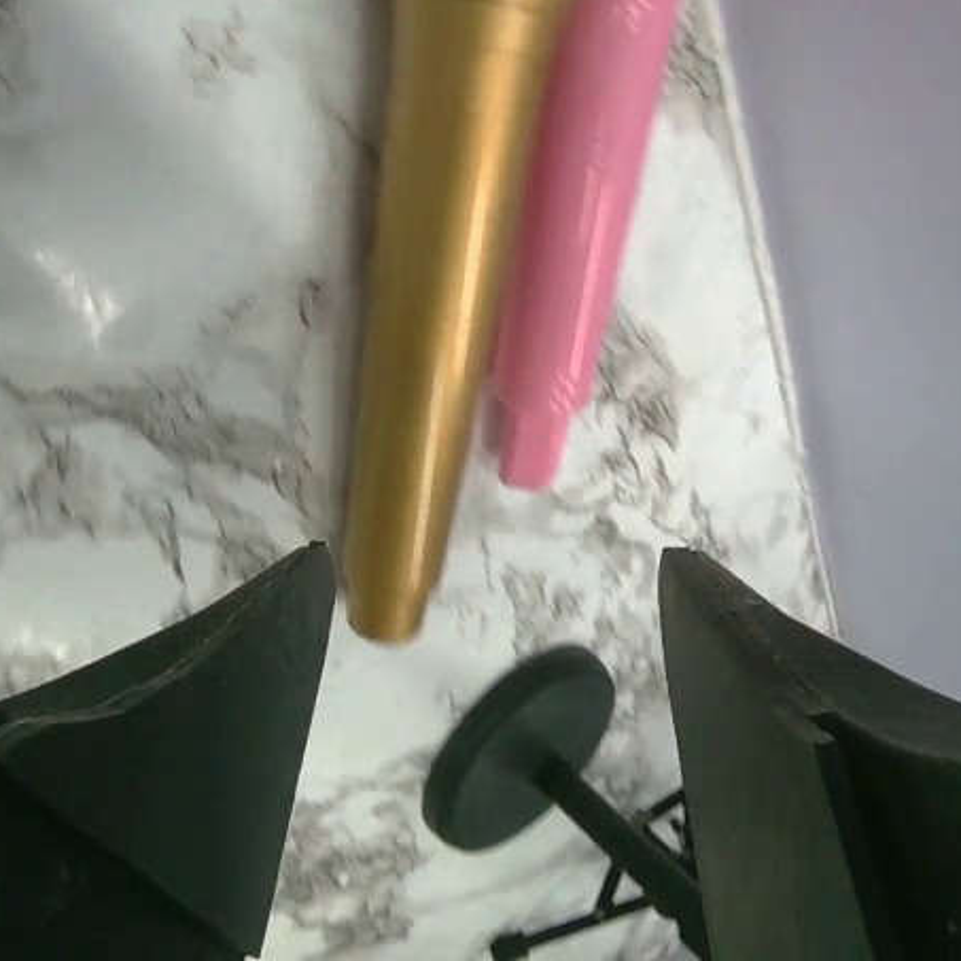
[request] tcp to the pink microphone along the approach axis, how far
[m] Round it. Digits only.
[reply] 0.13
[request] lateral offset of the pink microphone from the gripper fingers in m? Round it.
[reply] 0.03 right
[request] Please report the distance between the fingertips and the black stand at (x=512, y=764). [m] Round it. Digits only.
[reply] 0.25
